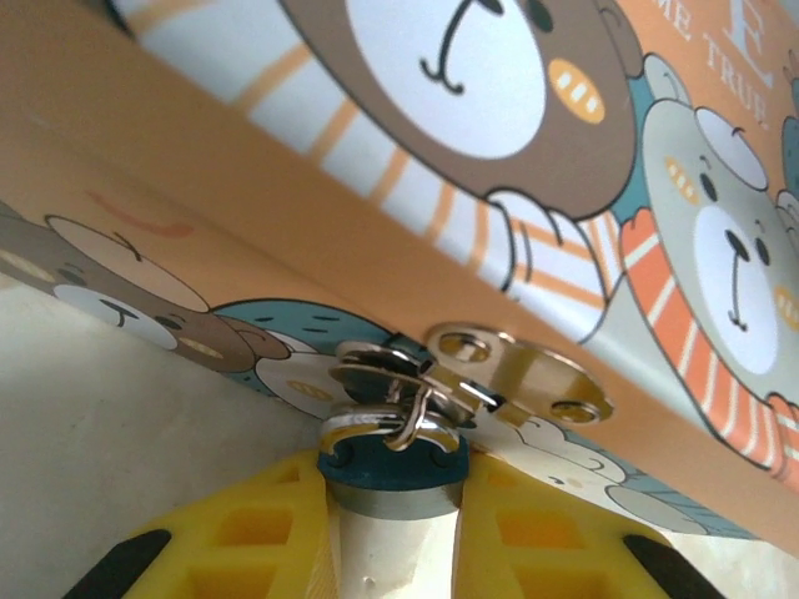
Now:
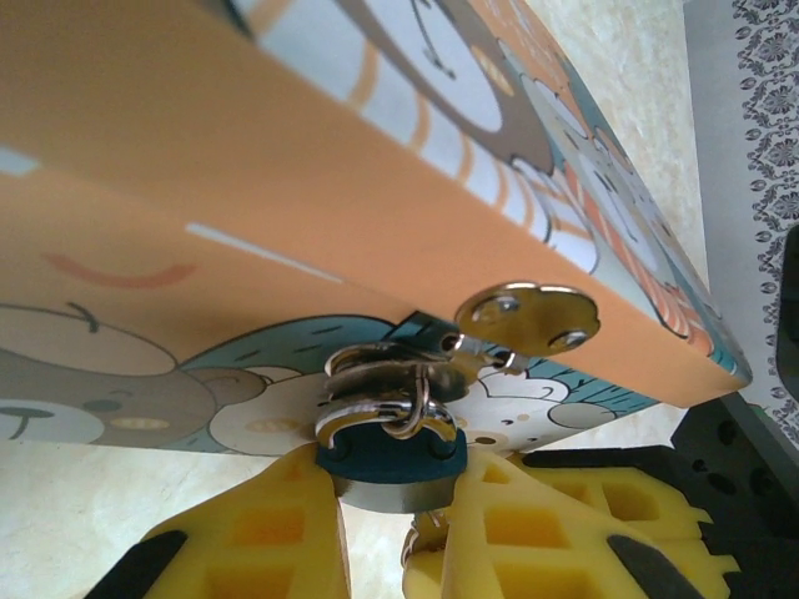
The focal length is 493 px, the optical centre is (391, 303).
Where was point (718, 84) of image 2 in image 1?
out of view
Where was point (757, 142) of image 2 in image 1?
out of view
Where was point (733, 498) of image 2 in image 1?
out of view
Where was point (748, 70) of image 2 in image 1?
out of view
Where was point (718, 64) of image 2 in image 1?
out of view
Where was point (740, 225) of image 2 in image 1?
out of view
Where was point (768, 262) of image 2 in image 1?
out of view
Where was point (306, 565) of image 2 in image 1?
on the gripper
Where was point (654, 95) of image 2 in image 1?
out of view
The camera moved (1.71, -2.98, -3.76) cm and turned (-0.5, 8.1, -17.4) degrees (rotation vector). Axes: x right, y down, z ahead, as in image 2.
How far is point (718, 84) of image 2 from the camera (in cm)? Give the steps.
In image 1: out of view, so can't triangulate
Depth by eye ≈ 58.2 cm
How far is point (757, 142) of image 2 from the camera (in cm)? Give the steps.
In image 1: out of view, so can't triangulate
Depth by eye ≈ 55.8 cm
